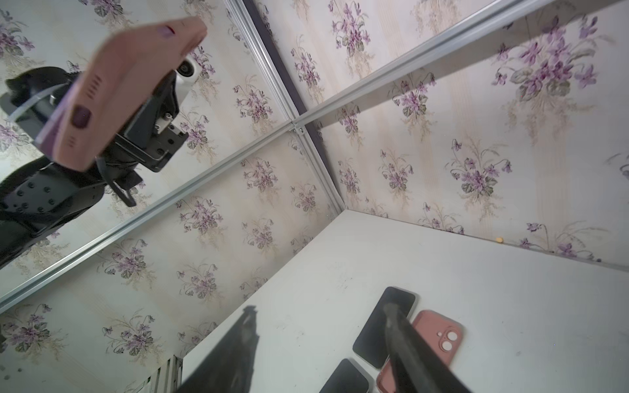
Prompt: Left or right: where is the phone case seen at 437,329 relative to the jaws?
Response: Right

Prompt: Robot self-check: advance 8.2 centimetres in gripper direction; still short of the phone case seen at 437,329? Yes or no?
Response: Yes

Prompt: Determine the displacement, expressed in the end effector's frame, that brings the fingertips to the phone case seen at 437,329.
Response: Right 20.5 centimetres, down 27.2 centimetres and forward 18.1 centimetres

